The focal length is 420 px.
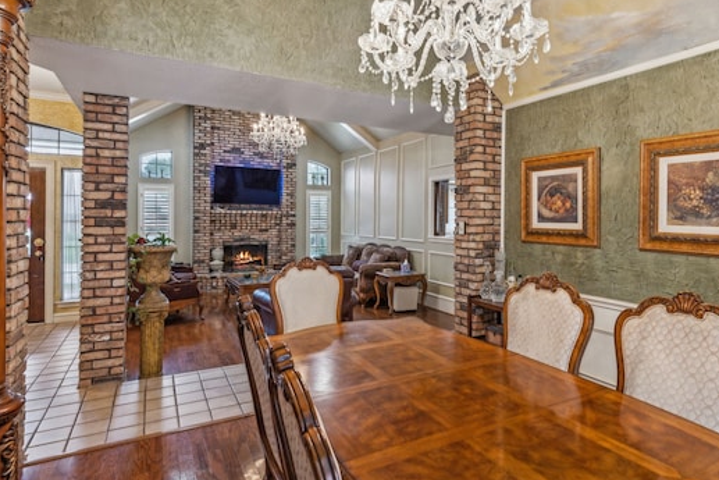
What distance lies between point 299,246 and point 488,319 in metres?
6.15

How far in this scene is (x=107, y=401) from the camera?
3189 mm

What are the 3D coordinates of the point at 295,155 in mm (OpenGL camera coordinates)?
(-1354, 1836, -9045)

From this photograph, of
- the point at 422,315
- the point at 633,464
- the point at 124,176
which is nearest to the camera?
the point at 633,464

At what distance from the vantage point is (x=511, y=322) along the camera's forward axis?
2.23m

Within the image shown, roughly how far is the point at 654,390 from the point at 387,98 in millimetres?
2789

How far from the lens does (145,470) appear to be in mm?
2367

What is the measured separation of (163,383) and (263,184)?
567cm

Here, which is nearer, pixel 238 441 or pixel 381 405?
pixel 381 405

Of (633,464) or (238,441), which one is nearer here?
(633,464)

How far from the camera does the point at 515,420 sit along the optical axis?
4.22 ft

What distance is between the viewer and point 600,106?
290cm

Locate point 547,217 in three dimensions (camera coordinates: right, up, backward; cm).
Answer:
(156, 19, -338)

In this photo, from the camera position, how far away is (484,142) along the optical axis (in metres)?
3.72

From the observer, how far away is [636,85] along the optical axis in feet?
8.70

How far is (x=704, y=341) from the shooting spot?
149 cm

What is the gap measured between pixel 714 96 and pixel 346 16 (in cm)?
247

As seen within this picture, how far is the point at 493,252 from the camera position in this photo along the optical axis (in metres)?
3.80

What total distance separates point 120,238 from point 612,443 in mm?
3497

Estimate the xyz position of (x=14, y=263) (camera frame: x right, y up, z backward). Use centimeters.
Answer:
(-175, -11, -226)

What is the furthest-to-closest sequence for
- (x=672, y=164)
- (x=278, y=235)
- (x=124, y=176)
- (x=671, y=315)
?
(x=278, y=235) → (x=124, y=176) → (x=672, y=164) → (x=671, y=315)

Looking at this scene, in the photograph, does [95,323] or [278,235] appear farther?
[278,235]

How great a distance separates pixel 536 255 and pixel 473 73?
5.61 ft
